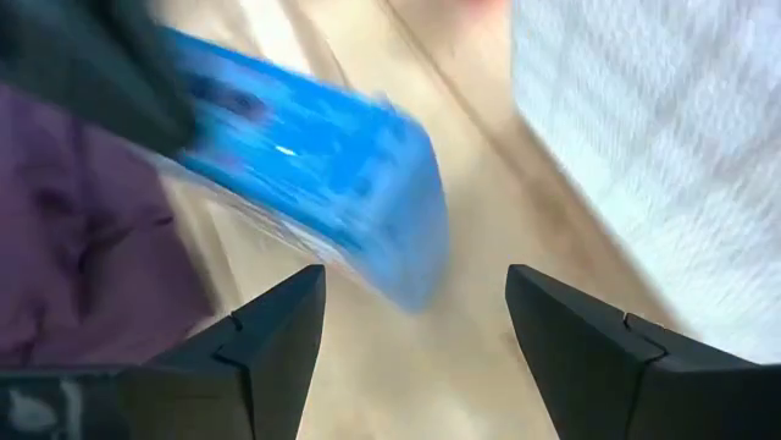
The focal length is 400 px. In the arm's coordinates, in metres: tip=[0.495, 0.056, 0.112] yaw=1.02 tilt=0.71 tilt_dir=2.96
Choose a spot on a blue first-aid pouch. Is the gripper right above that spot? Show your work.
Blue first-aid pouch: at (319, 153)
Where the gripper would land: (472, 315)
Offset right in the image ~ -0.026 m
Offset up in the image ~ 0.037 m
Image right, in the arm's axes = (cos(yaw), sin(yaw)) = (cos(1.02), sin(1.02)) = (0.523, 0.852)
Image up, in the arm's axes = (-sin(yaw), cos(yaw)) = (-0.852, 0.523)
Move = offset right * image right + offset up * image up = -0.026 * (0.523, 0.852) + 0.037 * (-0.852, 0.523) = (-0.045, -0.003) m
Target = tip + move = (0.495, 0.056) + (-0.045, -0.003) = (0.450, 0.053) m
Distance to move = sqrt((-0.045)**2 + (-0.003)**2) = 0.045 m
Lined up (within 0.02 m)? 0.045 >= 0.02, so no
